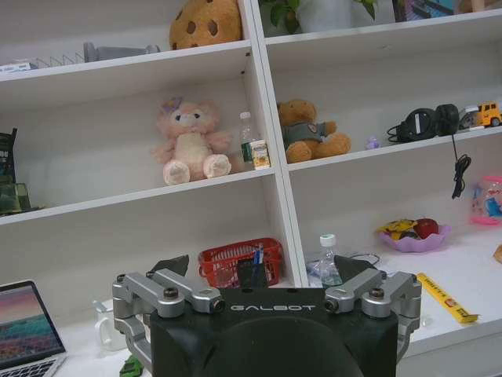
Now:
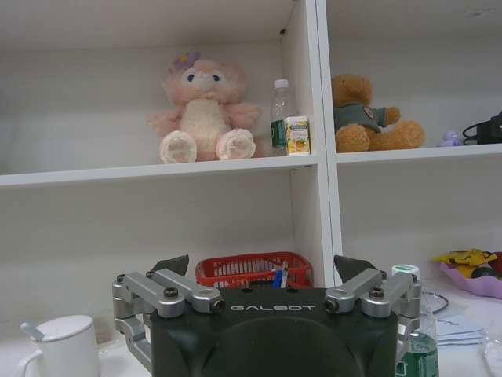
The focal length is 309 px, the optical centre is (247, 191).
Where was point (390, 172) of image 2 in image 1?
[336, 168]
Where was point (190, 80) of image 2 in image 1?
[178, 120]
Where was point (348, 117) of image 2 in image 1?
[297, 133]
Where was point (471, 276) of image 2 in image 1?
[398, 238]
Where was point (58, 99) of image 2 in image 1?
[76, 141]
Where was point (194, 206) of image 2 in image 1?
[191, 211]
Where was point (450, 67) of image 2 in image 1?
[374, 83]
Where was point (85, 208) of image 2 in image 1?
[107, 222]
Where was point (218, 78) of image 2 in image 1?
[198, 116]
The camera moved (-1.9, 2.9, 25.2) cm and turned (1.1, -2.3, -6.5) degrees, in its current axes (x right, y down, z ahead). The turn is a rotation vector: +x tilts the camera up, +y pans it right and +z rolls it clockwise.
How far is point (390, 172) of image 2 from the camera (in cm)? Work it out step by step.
Match in image 1: (336, 168)
Lens distortion: small
With the camera's turn undone = (336, 168) rotated by (-1.1, 2.3, 6.5) degrees = (351, 185)
Shift in x = 351 - 390 = -39 px
Pixels from centre = 351 - 247 = 104 px
Depth = (focal length * move right - pixels from centre * move ahead) / shift = (309 * (-1.9) - 104 * 25.2) / (-39) = (-587.1 - 2620.8) / (-39) = -3207.9 / (-39) = 82.3 cm
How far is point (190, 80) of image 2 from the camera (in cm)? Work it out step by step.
Match in image 1: (178, 120)
Lens distortion: small
With the camera's turn undone = (178, 120) rotated by (-1.1, 2.3, 6.5) degrees = (199, 120)
Shift in y = 120 - 80 = 40 px
Pixels from centre = 120 - 191 = -71 px
Depth = (focal length * move down - pixels from centre * move ahead) / shift = (309 * 2.9 - (-71) * 25.2) / 40 = (896.1 - (-1789.2)) / 40 = 2685.3 / 40 = 67.1 cm
